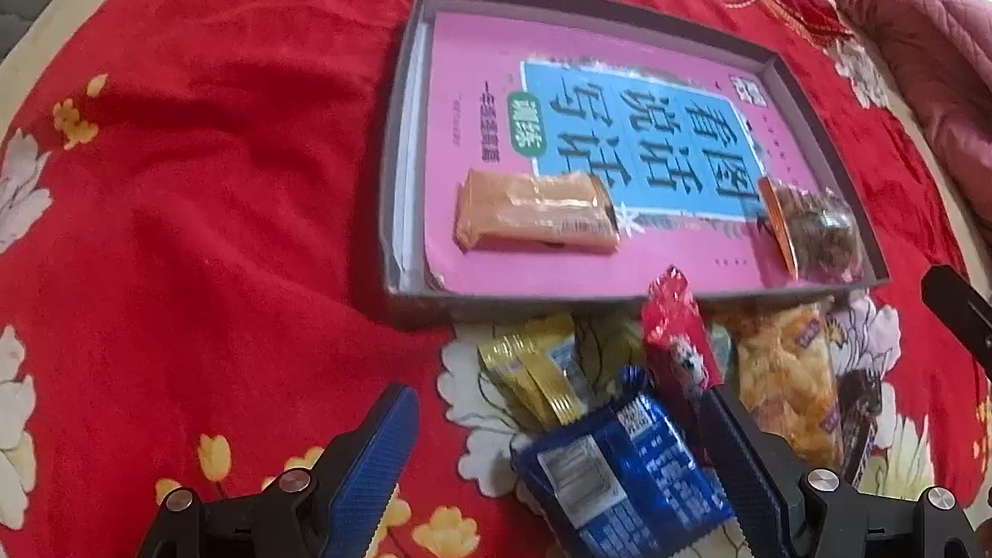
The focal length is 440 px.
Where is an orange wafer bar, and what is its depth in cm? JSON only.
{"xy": [536, 214], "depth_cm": 19.0}
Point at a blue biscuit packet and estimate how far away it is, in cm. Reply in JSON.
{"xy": [630, 487], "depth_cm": 14.0}
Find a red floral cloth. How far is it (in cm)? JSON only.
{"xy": [212, 152], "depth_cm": 17.7}
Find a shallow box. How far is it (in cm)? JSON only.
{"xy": [757, 127], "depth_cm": 31.0}
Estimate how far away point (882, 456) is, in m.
0.213
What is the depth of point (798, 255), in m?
0.234
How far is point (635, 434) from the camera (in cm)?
14.6
